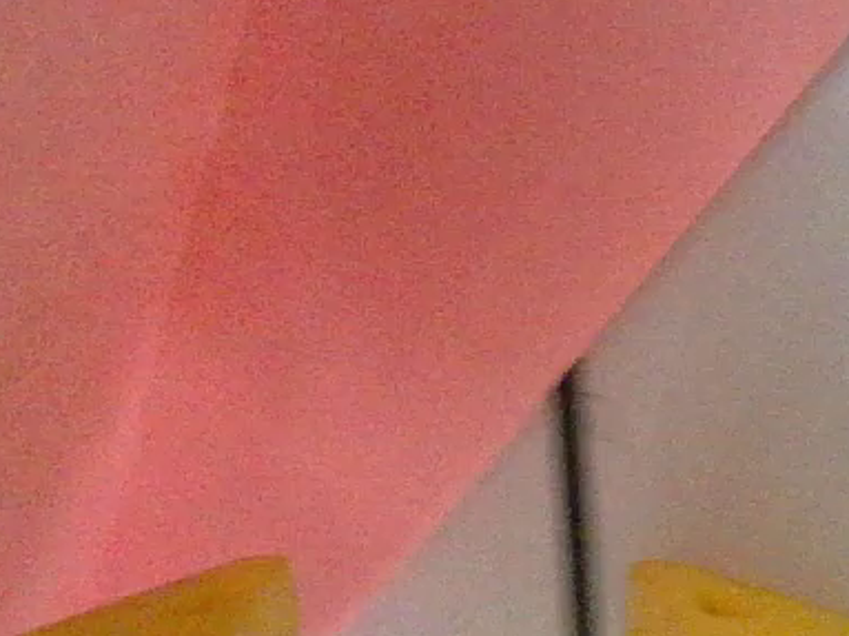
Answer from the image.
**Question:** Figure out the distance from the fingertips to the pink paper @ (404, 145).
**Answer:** Approximately 57 mm.

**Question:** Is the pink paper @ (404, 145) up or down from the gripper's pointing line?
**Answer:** Up.

